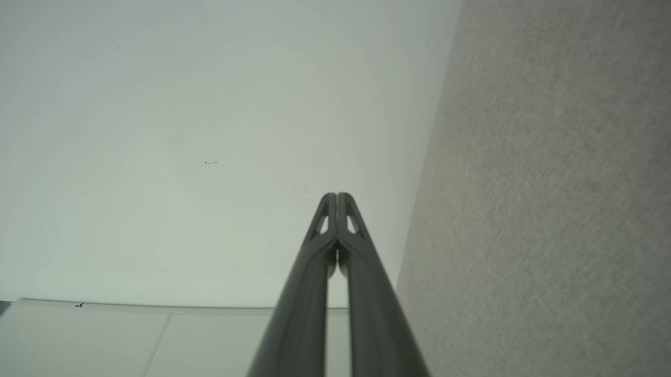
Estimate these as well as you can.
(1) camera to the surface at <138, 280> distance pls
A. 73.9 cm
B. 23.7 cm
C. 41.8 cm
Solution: A.
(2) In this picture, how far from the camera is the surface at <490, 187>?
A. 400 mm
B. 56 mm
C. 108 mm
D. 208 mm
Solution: D.
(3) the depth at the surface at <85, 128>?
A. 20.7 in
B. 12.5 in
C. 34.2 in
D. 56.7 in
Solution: A.
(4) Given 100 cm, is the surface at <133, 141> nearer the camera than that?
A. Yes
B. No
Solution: A.
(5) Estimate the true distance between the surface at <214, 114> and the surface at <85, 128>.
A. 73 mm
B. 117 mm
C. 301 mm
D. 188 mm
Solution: C.
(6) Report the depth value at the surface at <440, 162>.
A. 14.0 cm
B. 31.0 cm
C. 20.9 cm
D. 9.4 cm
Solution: B.
